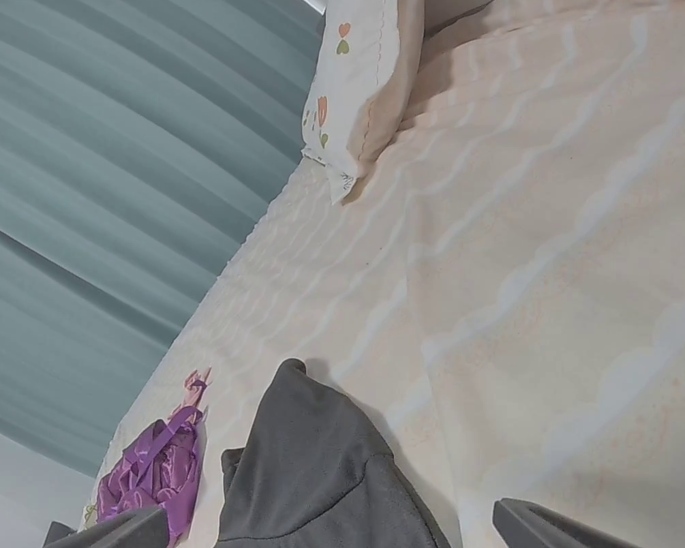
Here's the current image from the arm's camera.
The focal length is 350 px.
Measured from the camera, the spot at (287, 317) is 0.41 meters away.
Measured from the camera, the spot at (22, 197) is 1.26 meters away.
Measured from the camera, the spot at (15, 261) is 1.35 meters away.
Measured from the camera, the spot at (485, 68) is 0.38 meters away.
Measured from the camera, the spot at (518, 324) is 0.16 meters away.
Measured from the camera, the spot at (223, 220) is 1.54 meters away.
